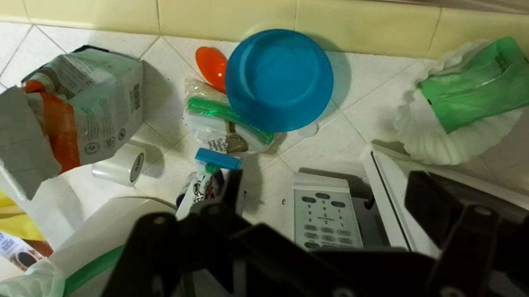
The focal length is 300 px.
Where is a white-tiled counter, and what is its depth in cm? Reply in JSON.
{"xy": [380, 78], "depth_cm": 36.9}
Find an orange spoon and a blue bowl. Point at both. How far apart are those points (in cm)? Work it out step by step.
Orange spoon: at (212, 66), depth ≈ 36.4 cm
Blue bowl: at (279, 80), depth ≈ 37.7 cm
Difference across the image ≈ 8.2 cm
Depth difference = 37.7 − 36.4 = 1.3 cm
Straight-line distance = √(difference across the image² + depth difference²) = √(8.2² + 1.3²) = 8.3 cm
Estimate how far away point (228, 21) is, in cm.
34.2
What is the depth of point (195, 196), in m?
0.35
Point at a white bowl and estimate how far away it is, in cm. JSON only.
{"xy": [438, 142], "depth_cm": 38.6}
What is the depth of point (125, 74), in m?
0.34
